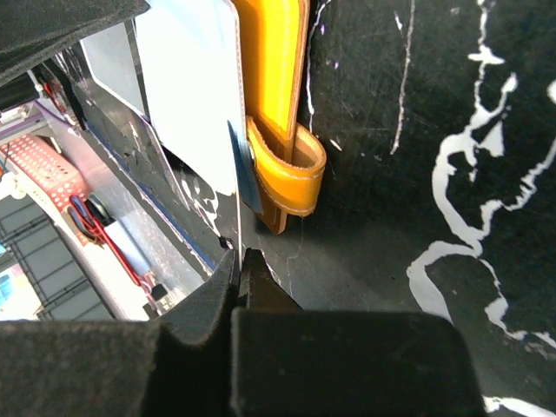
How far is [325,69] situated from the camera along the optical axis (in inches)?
3.78

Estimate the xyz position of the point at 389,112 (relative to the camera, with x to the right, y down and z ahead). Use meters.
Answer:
(0.026, -0.022, 0.088)

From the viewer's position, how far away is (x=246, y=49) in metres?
0.106

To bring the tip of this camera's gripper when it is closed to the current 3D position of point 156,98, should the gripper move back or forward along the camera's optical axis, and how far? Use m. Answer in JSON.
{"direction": "forward", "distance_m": 0.030}

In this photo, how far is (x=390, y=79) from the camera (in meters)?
0.083

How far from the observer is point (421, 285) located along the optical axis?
11.4 cm

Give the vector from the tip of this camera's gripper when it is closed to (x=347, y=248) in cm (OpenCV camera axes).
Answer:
(3.8, -0.5, -1.5)

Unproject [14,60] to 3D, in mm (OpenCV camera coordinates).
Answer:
(-96, -54, 132)

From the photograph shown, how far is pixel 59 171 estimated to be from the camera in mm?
771

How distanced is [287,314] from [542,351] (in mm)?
89

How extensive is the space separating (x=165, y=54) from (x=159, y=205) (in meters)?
0.209

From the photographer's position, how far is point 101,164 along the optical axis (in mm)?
478

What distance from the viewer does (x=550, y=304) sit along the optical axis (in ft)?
0.274

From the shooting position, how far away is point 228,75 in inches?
4.50

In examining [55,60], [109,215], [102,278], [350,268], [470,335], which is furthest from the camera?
[102,278]

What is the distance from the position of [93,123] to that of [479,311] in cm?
39.5

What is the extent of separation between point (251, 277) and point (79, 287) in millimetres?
2546

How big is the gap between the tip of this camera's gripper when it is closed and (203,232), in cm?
12.9

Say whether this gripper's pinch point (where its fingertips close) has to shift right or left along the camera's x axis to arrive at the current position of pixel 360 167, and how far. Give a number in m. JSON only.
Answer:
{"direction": "right", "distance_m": 0.037}

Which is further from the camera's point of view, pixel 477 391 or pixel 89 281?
pixel 89 281

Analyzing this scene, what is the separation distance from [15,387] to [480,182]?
8.4 centimetres

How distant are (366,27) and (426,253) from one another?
60 mm

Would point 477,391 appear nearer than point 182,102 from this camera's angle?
Yes

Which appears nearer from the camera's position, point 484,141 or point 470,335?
point 484,141

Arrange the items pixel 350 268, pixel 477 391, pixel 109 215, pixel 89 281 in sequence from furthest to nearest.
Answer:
pixel 89 281 > pixel 109 215 > pixel 350 268 > pixel 477 391

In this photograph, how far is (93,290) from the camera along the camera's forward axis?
7.470ft

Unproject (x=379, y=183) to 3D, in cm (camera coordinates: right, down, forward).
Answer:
(2.7, -0.7, 10.4)
